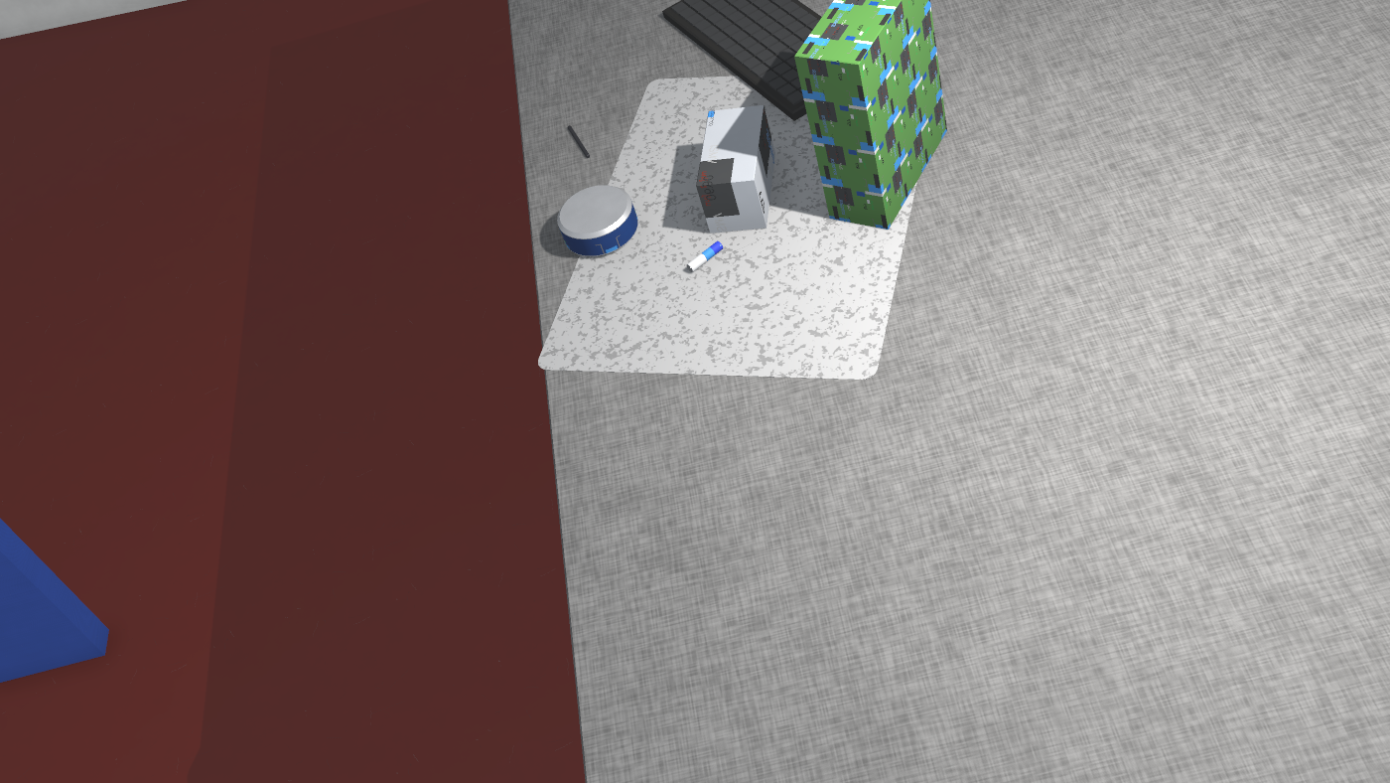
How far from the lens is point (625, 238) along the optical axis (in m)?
1.599

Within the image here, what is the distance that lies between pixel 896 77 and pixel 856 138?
74 millimetres

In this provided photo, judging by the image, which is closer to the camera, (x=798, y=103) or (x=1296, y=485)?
(x=1296, y=485)

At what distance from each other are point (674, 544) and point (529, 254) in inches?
71.86

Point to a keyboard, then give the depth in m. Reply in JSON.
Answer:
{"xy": [753, 42], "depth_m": 1.771}

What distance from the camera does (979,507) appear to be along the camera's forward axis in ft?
4.185

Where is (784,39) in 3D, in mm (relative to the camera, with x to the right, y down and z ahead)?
(108, -422, 1760)

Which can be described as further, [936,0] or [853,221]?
[936,0]

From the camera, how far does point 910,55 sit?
1475mm

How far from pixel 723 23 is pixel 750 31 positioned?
0.043m

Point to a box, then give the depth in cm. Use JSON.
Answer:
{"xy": [872, 104], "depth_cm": 142.1}

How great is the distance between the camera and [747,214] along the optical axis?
1.560m

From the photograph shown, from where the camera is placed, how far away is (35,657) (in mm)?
2589

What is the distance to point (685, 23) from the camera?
1.836 metres

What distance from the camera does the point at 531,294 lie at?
2988mm

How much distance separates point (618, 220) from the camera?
5.198 feet

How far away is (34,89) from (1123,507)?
142.73 inches

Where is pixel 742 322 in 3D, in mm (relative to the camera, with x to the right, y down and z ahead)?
(48, -70, 1489)

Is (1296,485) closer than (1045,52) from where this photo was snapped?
Yes
